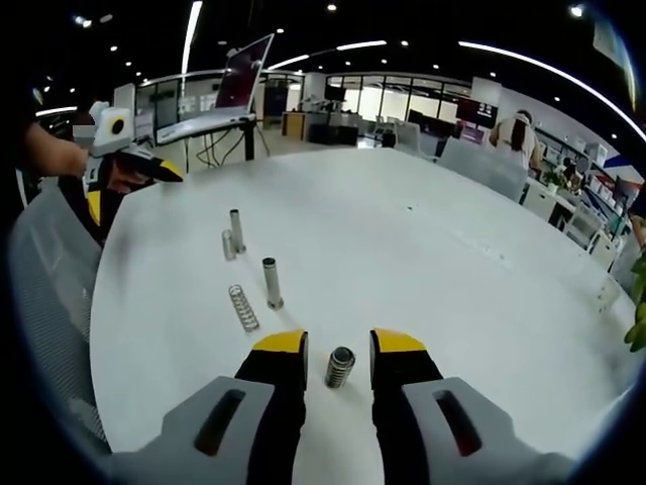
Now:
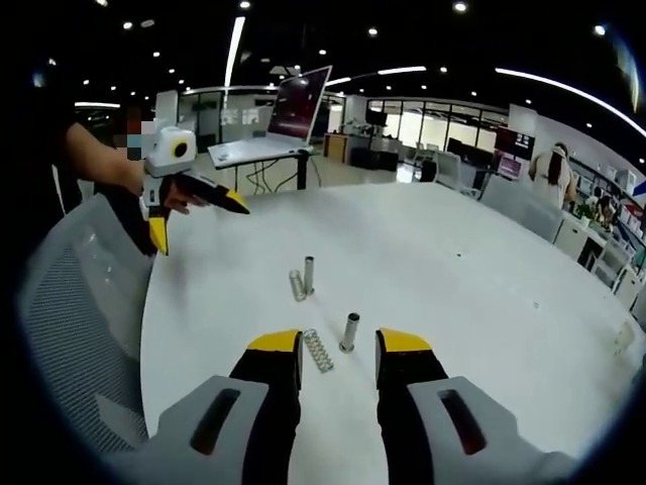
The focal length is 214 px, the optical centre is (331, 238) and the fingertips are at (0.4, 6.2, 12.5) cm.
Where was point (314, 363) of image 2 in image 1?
[240, 322]
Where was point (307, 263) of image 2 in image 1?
[232, 216]
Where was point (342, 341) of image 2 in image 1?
[269, 296]
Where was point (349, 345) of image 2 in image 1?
[277, 299]
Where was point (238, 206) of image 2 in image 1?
[172, 175]
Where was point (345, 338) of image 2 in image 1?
[270, 292]
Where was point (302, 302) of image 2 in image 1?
[232, 261]
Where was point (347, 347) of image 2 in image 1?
[275, 302]
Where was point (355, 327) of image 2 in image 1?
[276, 275]
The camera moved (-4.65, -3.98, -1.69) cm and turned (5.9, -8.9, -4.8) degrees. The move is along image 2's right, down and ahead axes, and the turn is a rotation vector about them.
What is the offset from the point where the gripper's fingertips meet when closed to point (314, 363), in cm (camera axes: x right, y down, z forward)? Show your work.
In image 1: (240, 322)
Lens distortion: too large to triangulate
Estimated depth ≈ 19.7 cm
Right of the camera ≈ -1.8 cm
Down from the camera ≈ 13.1 cm
From the fingertips = (right, down, depth) − fingertips = (-1.8, 13.1, 19.7) − (0.4, 6.2, 12.5) = (-2.2, 6.9, 7.2) cm
Would closing now pinch that exact spot? no
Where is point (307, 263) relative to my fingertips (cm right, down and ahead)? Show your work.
In image 1: (232, 216)
Lens distortion: too large to triangulate
Estimated depth ≈ 26.6 cm
Right of the camera = (x − centre x) × depth / focal length = (307 − 331) × 26.6 / 214 = -3.0 cm
Down from the camera = (y − centre y) × depth / focal length = (263 − 238) × 26.6 / 214 = 3.1 cm
From the fingertips = (right, down, depth) − fingertips = (-3.0, 3.1, 26.6) − (0.4, 6.2, 12.5) = (-3.4, -3.1, 14.1) cm
Would closing now pinch that exact spot? no
